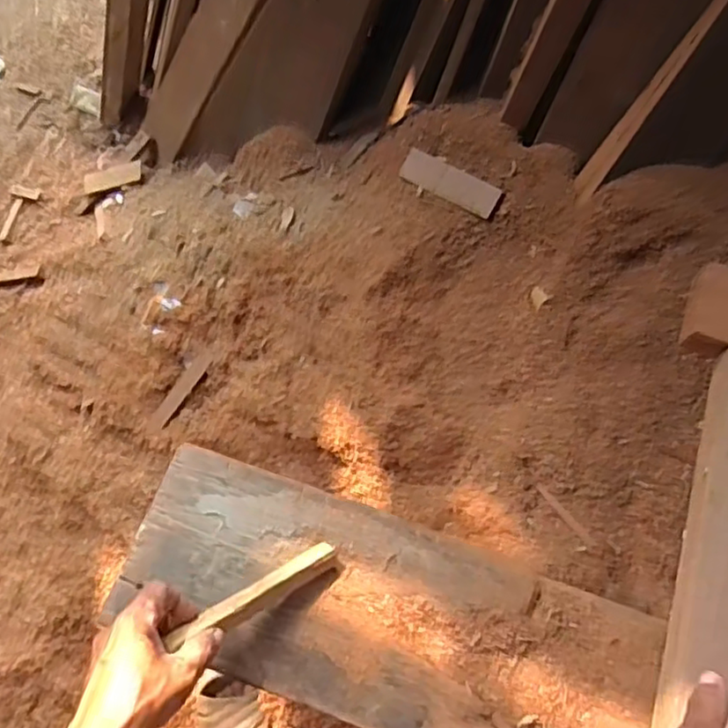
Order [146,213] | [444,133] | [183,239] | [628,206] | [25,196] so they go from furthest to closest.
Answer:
[25,196], [146,213], [183,239], [444,133], [628,206]

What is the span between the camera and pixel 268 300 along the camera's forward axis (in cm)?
107.8

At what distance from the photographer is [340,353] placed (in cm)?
99.5

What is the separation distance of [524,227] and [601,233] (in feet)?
0.382

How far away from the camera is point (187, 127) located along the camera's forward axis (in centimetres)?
141.9

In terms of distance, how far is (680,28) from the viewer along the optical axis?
75.2 cm

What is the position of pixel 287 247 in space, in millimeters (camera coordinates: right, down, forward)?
(-124, -188, 1070)

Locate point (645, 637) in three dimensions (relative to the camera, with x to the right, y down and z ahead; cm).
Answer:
(27.1, 26.3, 63.9)

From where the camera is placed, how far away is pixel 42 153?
5.466ft

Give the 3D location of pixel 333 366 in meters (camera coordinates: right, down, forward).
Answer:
(-0.047, 0.004, 1.004)

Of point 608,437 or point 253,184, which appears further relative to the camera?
point 253,184

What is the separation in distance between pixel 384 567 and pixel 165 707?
0.230 meters

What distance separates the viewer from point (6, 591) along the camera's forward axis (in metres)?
1.221

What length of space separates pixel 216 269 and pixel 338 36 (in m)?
0.411

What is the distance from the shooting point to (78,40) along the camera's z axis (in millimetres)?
1814

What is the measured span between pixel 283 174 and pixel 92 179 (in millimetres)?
649

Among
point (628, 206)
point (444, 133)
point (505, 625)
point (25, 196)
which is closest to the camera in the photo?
point (505, 625)

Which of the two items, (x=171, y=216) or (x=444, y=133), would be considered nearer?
(x=444, y=133)

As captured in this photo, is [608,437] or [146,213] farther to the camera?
[146,213]

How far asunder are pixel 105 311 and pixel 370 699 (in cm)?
91.5

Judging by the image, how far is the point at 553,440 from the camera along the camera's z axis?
0.862m

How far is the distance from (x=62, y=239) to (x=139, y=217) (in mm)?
253

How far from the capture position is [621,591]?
795 millimetres
